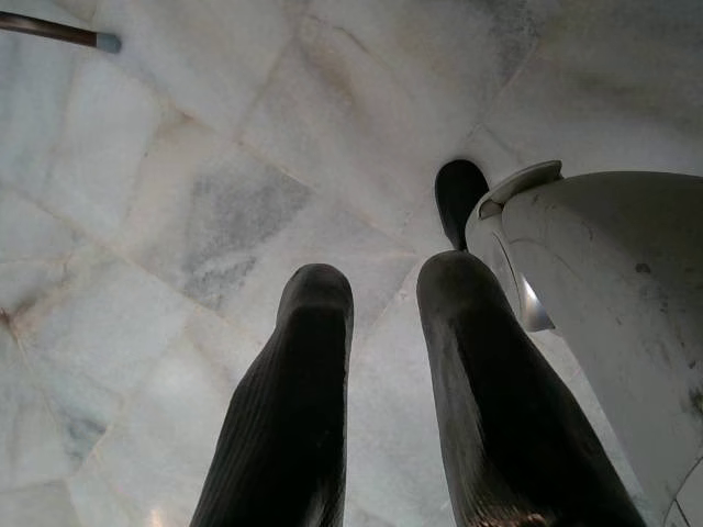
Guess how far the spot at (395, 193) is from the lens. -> 625mm
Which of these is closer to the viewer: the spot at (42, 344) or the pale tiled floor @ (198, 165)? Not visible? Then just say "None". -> the pale tiled floor @ (198, 165)
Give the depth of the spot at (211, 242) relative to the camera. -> 680mm
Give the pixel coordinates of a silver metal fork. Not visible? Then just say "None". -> None
